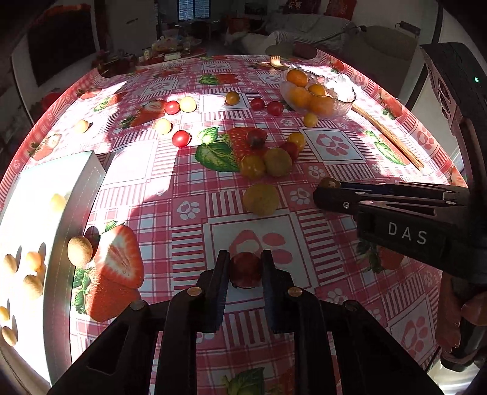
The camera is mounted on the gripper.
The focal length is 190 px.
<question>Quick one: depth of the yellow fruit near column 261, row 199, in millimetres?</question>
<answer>Approx. 137 millimetres.</answer>
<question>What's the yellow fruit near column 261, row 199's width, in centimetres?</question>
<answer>Approx. 2.8 centimetres.</answer>
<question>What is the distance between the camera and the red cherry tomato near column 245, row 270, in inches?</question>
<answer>Approx. 4.3 inches.</answer>
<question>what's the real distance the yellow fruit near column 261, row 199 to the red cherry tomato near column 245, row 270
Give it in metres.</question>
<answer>Approx. 0.054 metres.</answer>
